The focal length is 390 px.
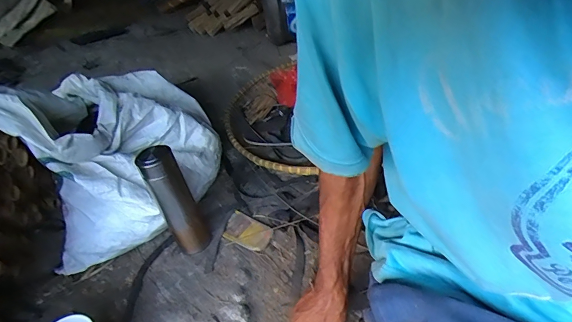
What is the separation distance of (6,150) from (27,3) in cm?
116.7

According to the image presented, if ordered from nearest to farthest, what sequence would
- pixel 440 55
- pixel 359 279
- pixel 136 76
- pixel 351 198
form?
pixel 440 55
pixel 351 198
pixel 359 279
pixel 136 76

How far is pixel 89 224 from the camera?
70.6 cm

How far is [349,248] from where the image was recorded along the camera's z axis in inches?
19.65

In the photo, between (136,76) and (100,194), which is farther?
(136,76)

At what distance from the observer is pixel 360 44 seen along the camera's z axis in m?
0.221

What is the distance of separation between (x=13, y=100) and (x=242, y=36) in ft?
3.097

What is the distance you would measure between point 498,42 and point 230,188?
0.731m

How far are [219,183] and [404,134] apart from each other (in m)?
0.662

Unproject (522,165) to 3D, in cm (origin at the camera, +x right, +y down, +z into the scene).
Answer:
(12.5, 0.3, 20.6)

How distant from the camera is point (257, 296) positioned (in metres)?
0.667

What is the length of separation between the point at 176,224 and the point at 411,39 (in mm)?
574

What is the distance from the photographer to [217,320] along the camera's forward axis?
627mm

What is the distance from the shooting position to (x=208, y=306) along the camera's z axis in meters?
0.648

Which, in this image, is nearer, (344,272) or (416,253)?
(416,253)

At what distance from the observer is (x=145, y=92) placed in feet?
2.922

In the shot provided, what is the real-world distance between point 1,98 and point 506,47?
0.711m

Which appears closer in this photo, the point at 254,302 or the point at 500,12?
the point at 500,12

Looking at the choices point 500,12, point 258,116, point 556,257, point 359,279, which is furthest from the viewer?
point 258,116

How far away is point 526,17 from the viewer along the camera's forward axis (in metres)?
0.169

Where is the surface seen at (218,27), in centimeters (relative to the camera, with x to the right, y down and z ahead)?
(-25.9, -50.9, 148.0)

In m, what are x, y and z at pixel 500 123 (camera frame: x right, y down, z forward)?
(0.110, -0.019, 0.198)

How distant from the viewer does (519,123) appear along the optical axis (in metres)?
0.196
